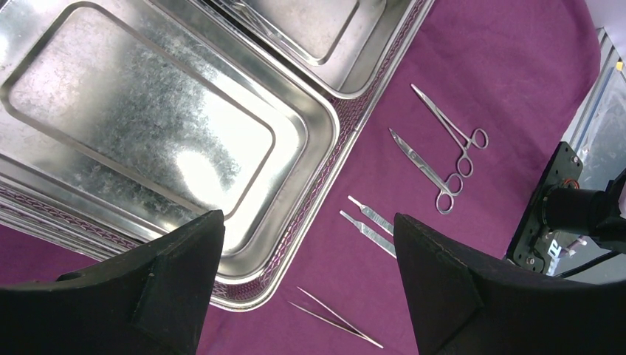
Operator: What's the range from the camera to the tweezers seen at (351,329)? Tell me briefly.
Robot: Estimated at 33.6 centimetres.
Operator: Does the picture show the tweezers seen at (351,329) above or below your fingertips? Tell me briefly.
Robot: The tweezers seen at (351,329) appears below the fingertips in the picture.
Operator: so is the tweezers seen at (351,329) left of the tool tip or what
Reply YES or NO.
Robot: NO
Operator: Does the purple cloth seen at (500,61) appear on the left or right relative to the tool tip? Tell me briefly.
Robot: Right!
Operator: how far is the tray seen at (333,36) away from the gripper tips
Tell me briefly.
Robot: Close to 22.3 centimetres.
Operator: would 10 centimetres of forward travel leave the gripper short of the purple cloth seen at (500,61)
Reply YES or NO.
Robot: YES
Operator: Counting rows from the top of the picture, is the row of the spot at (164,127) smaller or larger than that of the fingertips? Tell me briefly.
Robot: The row number is smaller for the spot at (164,127).
